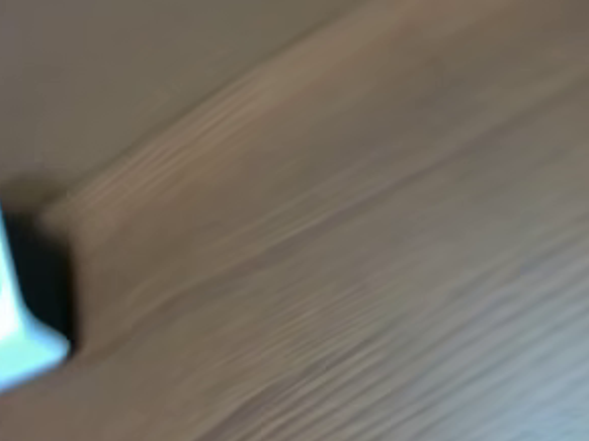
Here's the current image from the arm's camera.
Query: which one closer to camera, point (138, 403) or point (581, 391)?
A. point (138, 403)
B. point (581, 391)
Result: B
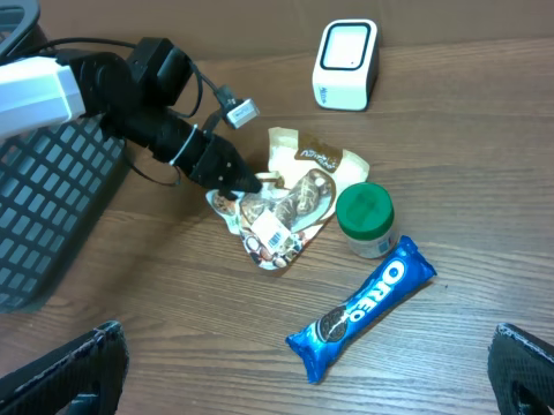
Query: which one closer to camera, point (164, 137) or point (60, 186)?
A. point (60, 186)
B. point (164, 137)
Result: B
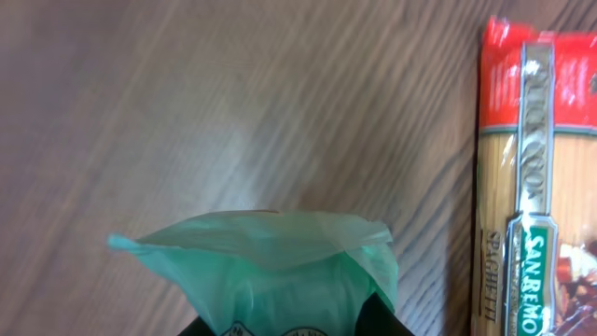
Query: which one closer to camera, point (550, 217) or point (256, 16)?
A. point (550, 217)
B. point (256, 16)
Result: A
